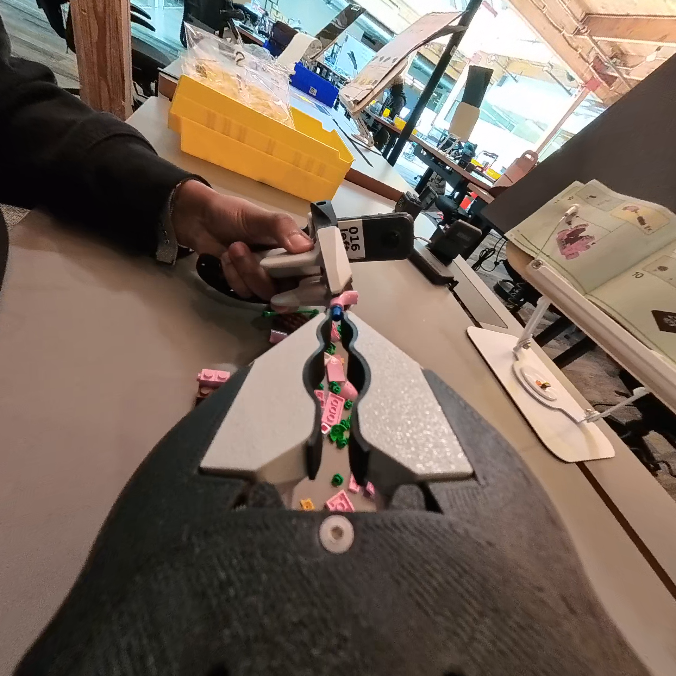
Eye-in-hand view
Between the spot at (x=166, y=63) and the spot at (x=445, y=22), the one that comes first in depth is the spot at (x=445, y=22).
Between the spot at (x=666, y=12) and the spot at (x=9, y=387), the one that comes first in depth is the spot at (x=9, y=387).
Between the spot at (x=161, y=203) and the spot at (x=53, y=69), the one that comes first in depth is the spot at (x=161, y=203).
